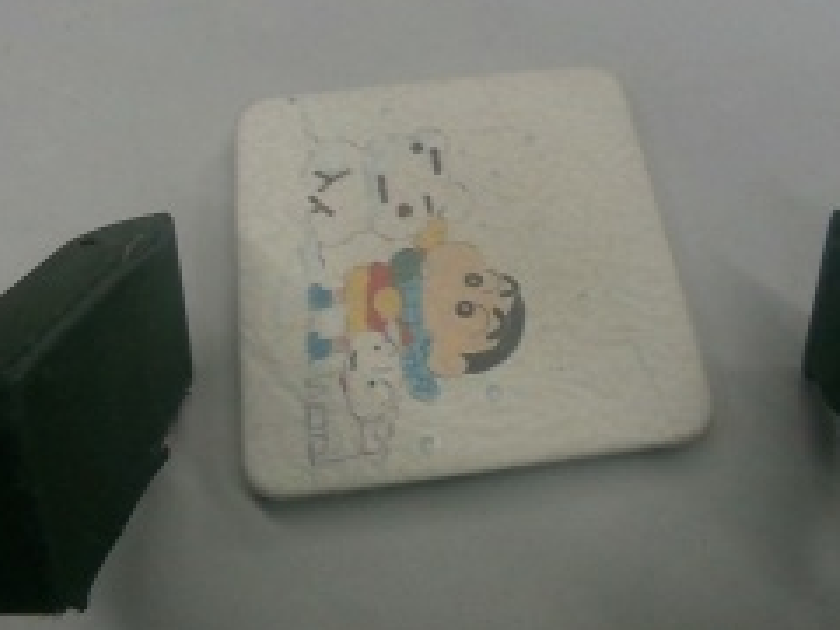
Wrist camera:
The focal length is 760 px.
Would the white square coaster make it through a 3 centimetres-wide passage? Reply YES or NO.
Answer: NO
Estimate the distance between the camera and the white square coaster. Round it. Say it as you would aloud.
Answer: Ten centimetres
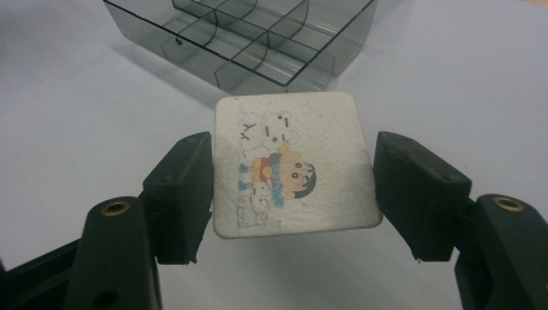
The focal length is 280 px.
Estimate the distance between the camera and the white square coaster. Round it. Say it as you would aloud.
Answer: Nine centimetres
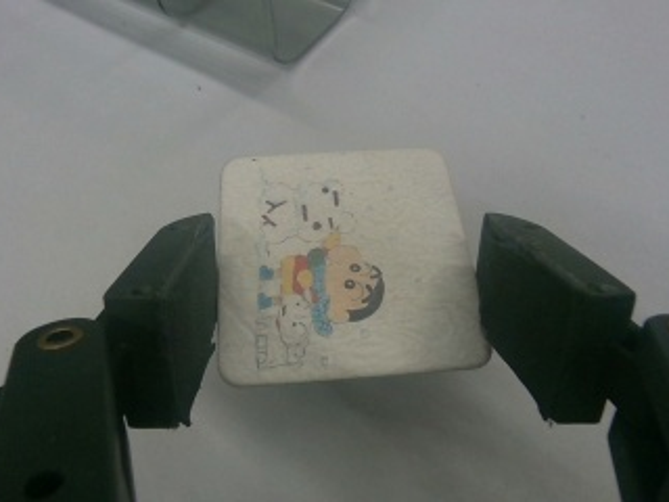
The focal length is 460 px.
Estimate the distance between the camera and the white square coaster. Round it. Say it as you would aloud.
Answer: Nine centimetres
